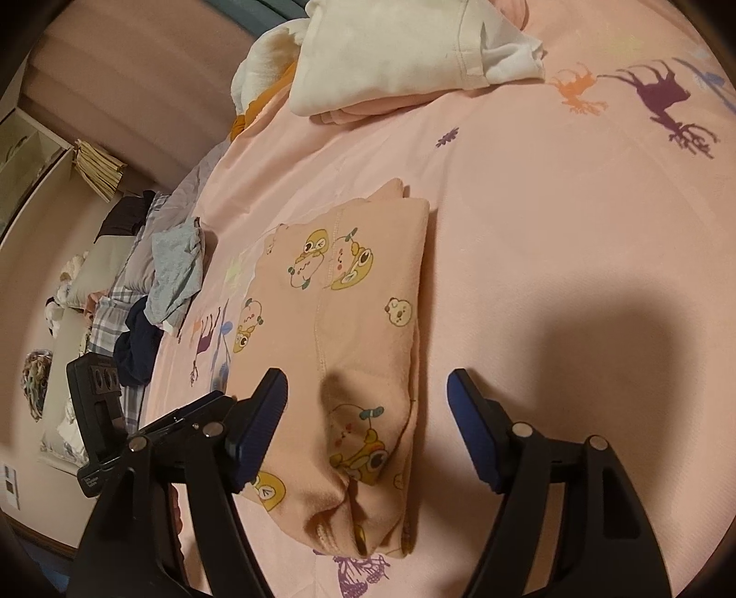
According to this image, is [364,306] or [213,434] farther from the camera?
[364,306]

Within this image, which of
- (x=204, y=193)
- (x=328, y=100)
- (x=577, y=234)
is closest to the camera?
(x=577, y=234)

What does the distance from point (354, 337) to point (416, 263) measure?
5.1 cm

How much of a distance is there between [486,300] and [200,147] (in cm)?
151.9

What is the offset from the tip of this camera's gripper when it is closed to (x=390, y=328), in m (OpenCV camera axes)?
(0.009, -0.024, 0.008)

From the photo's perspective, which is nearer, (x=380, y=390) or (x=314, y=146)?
(x=380, y=390)

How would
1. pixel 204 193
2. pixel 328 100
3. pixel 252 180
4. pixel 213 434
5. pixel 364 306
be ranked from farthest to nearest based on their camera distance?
pixel 204 193, pixel 252 180, pixel 328 100, pixel 364 306, pixel 213 434

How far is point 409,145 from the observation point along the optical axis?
0.715ft

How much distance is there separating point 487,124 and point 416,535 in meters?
0.26

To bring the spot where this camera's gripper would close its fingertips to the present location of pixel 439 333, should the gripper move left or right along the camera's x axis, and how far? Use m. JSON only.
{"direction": "right", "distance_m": 0.034}

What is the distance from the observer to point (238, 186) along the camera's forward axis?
441 mm

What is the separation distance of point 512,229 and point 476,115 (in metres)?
0.12

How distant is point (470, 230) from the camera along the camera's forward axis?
0.480 feet

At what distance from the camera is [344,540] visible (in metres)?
0.09

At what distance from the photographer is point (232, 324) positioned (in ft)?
1.05

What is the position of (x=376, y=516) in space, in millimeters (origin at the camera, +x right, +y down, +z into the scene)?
(3, 95, 99)

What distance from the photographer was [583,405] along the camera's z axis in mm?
79

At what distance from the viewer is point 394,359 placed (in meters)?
0.13

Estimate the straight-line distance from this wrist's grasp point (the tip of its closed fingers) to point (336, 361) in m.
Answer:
0.03

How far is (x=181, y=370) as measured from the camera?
0.43 metres

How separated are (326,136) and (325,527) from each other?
1.365 ft

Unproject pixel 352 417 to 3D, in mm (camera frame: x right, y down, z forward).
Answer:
(-8, 52, 122)

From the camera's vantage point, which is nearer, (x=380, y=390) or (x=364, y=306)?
(x=380, y=390)

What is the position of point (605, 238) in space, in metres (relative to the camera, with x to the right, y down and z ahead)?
(0.108, -0.029, 0.093)

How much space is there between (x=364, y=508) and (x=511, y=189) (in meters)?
0.18

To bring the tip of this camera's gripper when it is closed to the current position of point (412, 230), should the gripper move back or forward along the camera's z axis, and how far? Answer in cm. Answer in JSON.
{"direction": "forward", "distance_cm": 2.6}

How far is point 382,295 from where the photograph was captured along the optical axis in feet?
0.48
